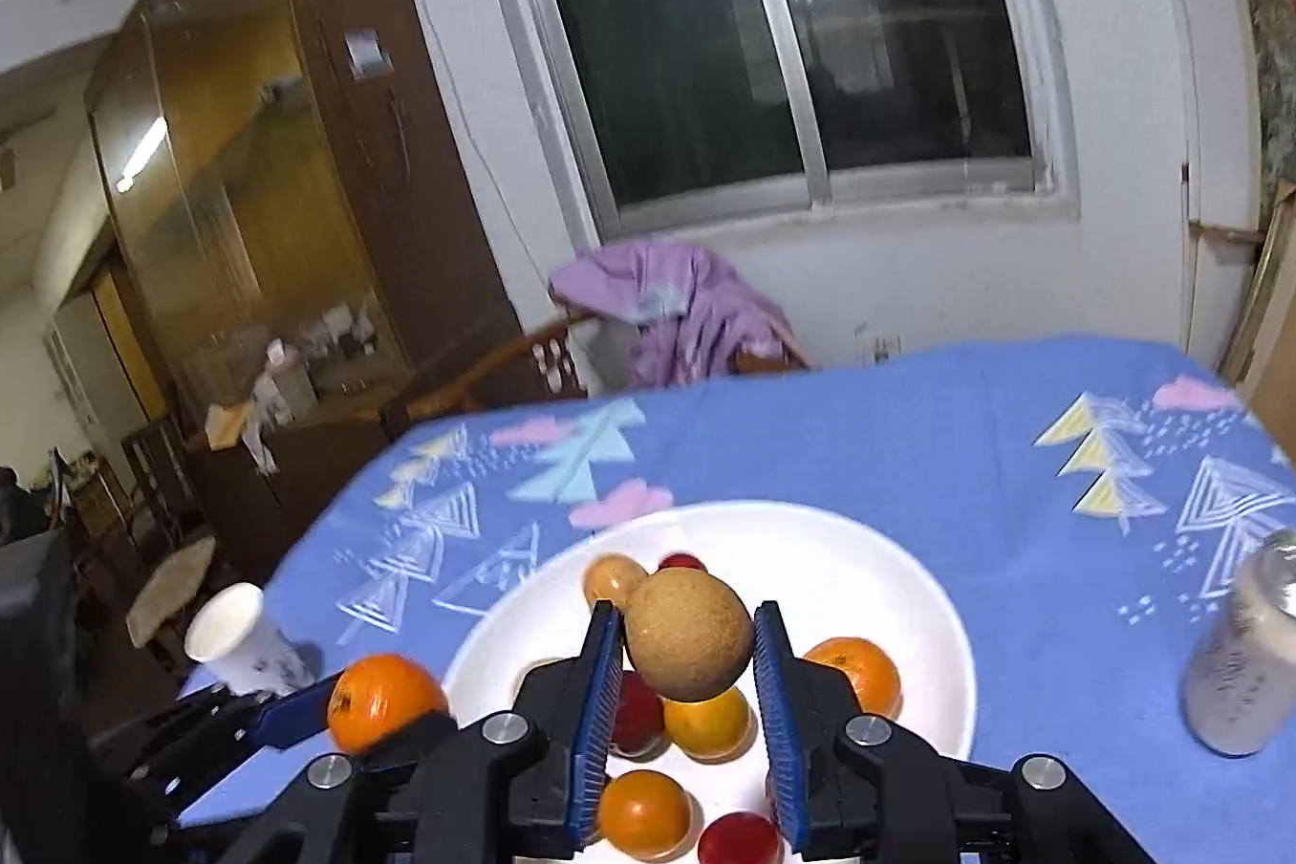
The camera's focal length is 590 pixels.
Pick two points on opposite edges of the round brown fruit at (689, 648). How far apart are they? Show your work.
Real span ≈ 2.9 cm
Edges: (689, 568), (689, 702)
Span in the image = 702 - 568 = 134 px
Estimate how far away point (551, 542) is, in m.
0.42
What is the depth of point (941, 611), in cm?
24.7
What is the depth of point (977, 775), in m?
0.07
